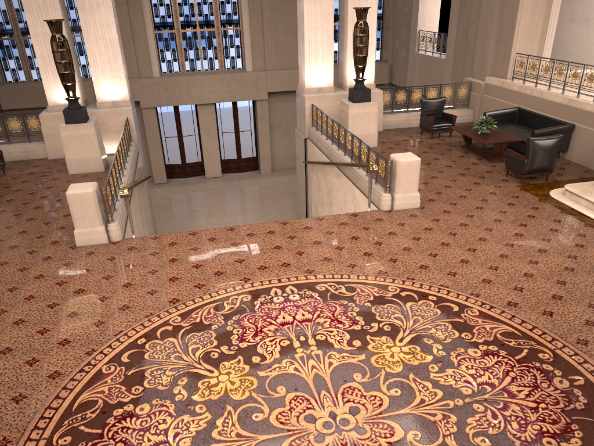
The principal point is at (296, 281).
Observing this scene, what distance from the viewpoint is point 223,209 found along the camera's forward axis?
1657 centimetres

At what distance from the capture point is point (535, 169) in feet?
29.4

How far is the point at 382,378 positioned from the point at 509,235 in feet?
12.3

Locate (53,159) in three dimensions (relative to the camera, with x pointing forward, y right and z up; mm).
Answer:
(11441, -5461, 2735)

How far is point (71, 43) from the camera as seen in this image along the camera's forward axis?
11.0 meters

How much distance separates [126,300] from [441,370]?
365 centimetres

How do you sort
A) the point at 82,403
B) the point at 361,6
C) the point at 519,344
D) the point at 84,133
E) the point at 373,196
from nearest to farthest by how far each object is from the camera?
the point at 82,403
the point at 519,344
the point at 373,196
the point at 84,133
the point at 361,6

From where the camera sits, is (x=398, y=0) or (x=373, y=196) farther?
(x=398, y=0)

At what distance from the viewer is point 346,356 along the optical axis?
5.02 metres

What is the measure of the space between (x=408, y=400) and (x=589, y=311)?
257cm

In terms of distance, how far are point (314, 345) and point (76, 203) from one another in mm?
4156

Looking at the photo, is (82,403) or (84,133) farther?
(84,133)

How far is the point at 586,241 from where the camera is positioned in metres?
7.07

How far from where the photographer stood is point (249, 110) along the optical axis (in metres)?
18.9

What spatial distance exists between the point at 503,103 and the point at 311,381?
10.2m

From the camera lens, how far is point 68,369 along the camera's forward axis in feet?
16.3

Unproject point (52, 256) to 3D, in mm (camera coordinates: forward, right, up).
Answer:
(7118, -3405, 344)

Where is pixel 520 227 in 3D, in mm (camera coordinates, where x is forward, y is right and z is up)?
(7530, 3295, 800)

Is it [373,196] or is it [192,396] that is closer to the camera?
[192,396]

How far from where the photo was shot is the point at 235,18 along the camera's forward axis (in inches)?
698

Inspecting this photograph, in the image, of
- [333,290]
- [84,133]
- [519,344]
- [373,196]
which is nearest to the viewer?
[519,344]

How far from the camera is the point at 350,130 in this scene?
444 inches

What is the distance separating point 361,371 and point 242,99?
15.4 m
